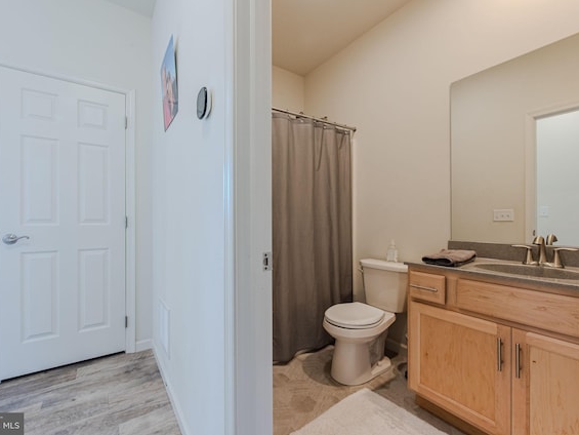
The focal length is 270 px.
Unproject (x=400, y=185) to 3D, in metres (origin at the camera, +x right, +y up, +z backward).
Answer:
(0.86, 0.25, -2.15)

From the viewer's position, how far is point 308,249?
221 cm

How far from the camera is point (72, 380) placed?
1.77m

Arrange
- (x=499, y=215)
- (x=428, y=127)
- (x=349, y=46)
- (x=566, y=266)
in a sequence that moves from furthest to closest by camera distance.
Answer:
(x=349, y=46), (x=428, y=127), (x=499, y=215), (x=566, y=266)

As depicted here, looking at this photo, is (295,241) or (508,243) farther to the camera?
(295,241)

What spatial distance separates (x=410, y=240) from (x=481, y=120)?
0.90 metres

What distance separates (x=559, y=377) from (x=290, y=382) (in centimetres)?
135

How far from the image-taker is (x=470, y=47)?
176cm

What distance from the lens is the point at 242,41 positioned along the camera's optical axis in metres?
0.81

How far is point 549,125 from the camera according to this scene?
1.50 metres

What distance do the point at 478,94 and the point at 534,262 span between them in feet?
3.45

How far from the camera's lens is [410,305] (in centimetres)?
156

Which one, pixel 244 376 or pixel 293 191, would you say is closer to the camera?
pixel 244 376

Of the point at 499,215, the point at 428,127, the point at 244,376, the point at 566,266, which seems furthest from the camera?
the point at 428,127

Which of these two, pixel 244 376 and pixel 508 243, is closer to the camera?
pixel 244 376

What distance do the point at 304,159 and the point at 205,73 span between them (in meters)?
1.25

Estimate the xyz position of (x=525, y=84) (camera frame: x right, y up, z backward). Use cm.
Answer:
(132, 75, -157)

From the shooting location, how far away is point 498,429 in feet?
3.92

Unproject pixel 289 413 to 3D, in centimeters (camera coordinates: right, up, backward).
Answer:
(0, -109, -150)

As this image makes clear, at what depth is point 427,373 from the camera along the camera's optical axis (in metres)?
1.45

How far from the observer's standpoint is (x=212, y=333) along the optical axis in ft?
3.19

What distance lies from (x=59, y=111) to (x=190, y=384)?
6.80 ft

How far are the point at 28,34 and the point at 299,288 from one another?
265cm
